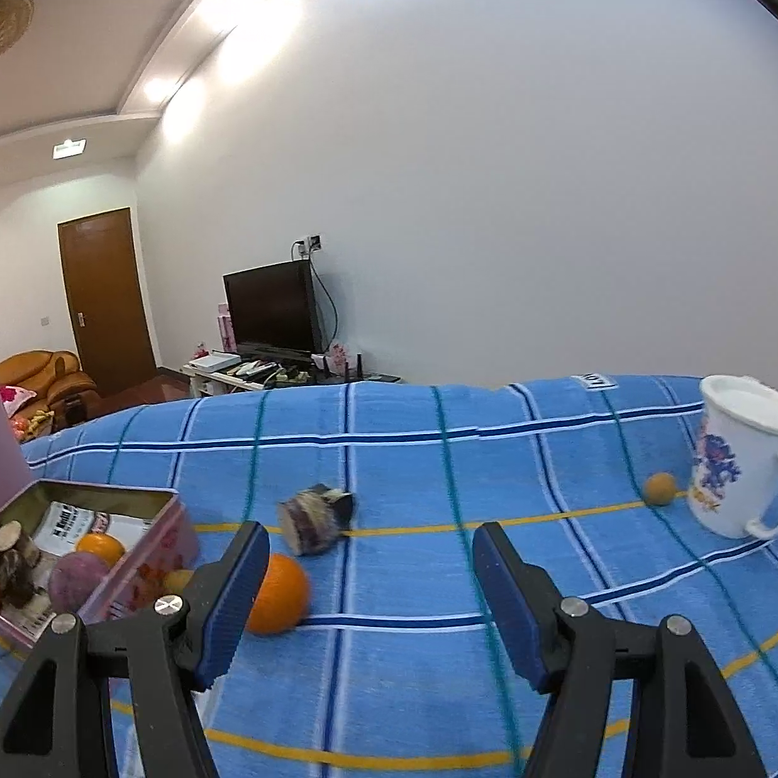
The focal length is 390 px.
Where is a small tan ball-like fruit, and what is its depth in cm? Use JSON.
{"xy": [660, 489], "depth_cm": 23.2}
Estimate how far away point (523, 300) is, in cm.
115.1
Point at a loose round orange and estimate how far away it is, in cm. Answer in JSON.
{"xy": [278, 594], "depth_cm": 18.2}
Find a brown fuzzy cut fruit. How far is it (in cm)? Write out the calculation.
Position in the image: (316, 518)
Edge pixels: (306, 489), (331, 548)
Size in the image = sqrt((331 - 306)**2 + (548 - 489)**2) = 64 px
Real size ~ 4.2 cm
Depth = focal length * real size / size in the image = 390 * 4.2 / 64 = 25.6 cm
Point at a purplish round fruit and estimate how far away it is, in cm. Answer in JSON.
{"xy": [78, 583], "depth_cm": 16.1}
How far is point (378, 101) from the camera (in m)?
1.146
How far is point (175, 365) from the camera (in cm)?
355.8
